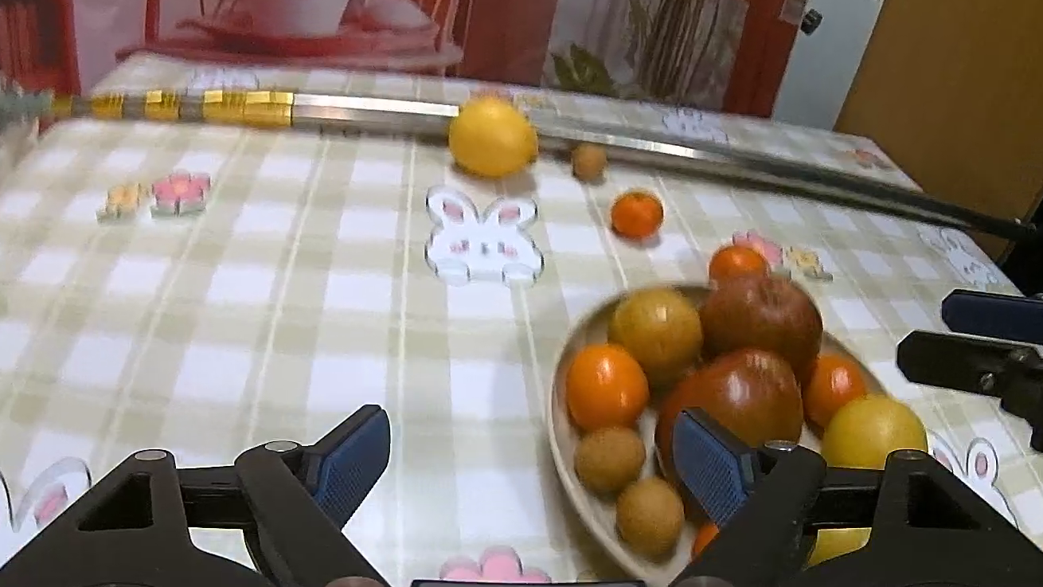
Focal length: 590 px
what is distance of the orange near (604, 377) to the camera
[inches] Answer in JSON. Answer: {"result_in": 9.5}
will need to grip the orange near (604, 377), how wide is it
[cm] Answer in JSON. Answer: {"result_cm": 3.5}
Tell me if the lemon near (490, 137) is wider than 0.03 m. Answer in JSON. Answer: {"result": true}
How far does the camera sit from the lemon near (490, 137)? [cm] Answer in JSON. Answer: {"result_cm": 38.7}
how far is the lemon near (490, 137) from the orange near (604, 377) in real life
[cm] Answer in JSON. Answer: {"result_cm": 20.6}
